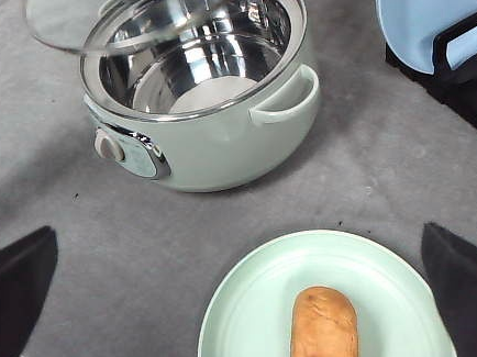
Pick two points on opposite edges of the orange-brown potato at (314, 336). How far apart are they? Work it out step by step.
True size ≈ 4.8 cm
Edge pixels: (291, 336), (357, 336)
Apparent size = 357 - 291 = 66 px
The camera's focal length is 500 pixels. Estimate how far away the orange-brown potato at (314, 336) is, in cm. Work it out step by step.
Distance = focal length · true size / apparent size = 500 · 4.8 / 66 = 36.4 cm
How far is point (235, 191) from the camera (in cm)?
53.3
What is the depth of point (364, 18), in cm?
67.1
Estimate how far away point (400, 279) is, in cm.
42.2
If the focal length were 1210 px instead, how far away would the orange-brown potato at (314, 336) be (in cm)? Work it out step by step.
Distance = focal length · true size / apparent size = 1210 · 4.8 / 66 = 88.0 cm
